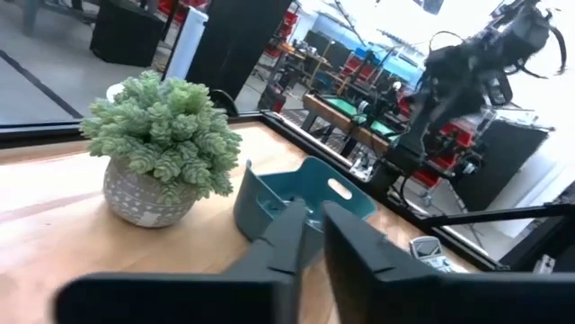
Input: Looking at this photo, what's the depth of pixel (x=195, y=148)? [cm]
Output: Pixel (x=195, y=148) appears at a camera distance of 26.1cm.
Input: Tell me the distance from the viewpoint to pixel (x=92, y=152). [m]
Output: The depth of pixel (x=92, y=152) is 0.255m.
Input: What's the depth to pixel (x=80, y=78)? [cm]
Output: Seen from the camera, pixel (x=80, y=78) lies at a depth of 251.3cm.
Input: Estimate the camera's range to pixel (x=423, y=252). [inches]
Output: Measured from the camera, pixel (x=423, y=252) is 21.6in away.
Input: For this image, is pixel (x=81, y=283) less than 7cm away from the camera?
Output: yes
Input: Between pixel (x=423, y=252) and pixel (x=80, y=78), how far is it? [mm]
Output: The actual distance between pixel (x=80, y=78) and pixel (x=423, y=252) is close to 3005mm.
